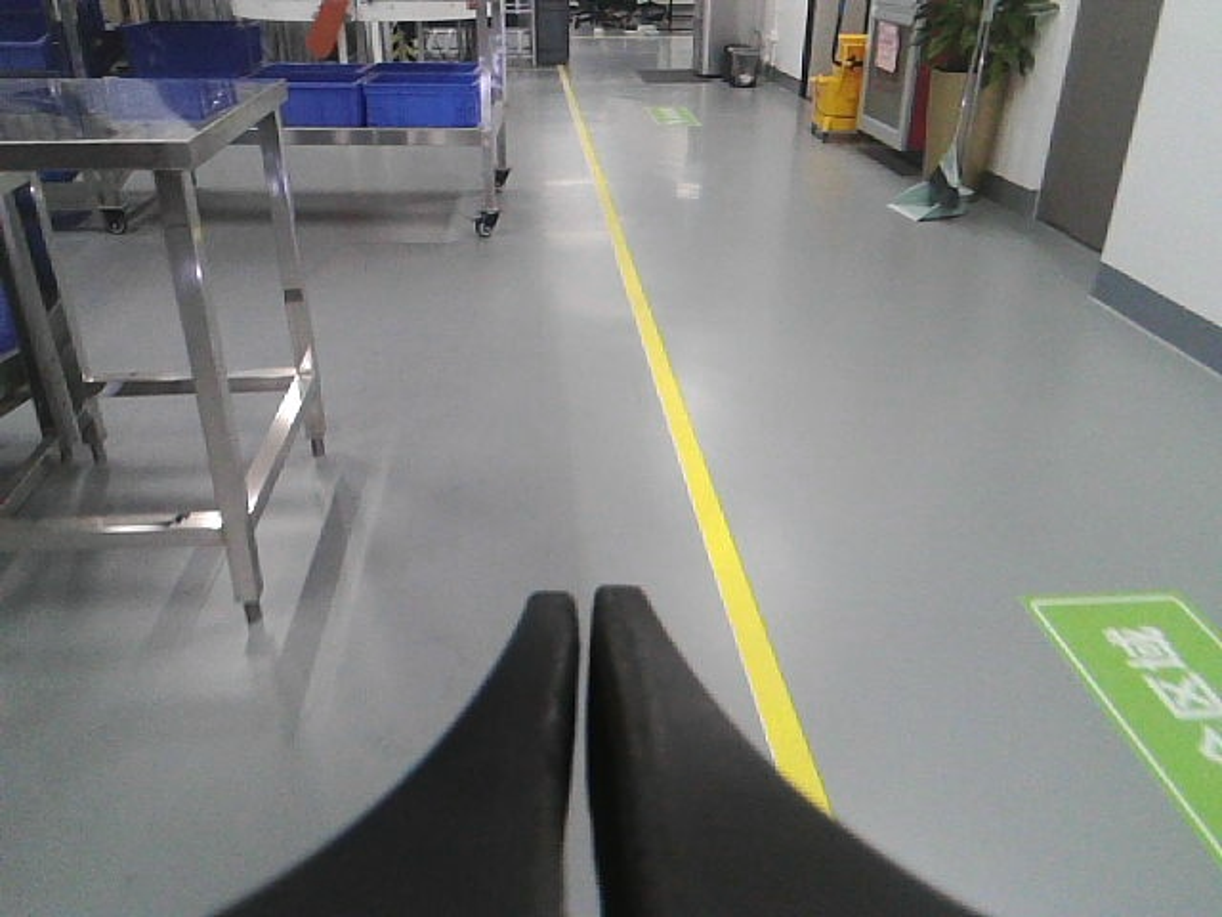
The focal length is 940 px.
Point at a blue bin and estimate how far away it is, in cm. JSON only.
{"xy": [401, 100], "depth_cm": 343.8}
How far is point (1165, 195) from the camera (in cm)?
262.4
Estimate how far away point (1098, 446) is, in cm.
211.6
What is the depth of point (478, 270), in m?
3.18
